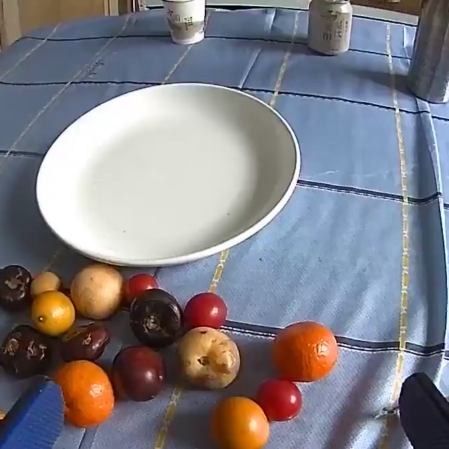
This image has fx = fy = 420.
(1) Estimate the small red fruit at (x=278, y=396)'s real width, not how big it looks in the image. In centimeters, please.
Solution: about 3.0 cm
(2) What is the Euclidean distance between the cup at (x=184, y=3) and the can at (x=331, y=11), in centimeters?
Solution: about 21.9 cm
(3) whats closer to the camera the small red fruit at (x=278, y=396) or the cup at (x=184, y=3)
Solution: the small red fruit
